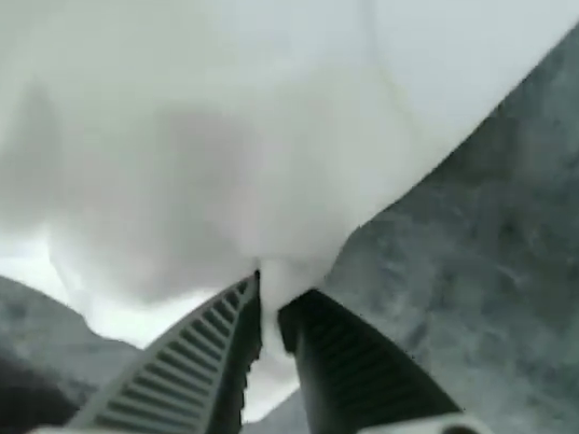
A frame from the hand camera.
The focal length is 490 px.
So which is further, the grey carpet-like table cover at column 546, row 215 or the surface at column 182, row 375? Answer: The grey carpet-like table cover at column 546, row 215.
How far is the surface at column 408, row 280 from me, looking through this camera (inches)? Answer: 5.9in.
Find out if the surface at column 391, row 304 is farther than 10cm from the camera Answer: Yes.
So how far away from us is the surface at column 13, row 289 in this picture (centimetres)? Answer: 12.6cm.
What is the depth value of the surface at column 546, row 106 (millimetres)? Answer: 121mm.
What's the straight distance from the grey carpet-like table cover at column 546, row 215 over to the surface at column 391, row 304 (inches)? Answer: 2.1in.
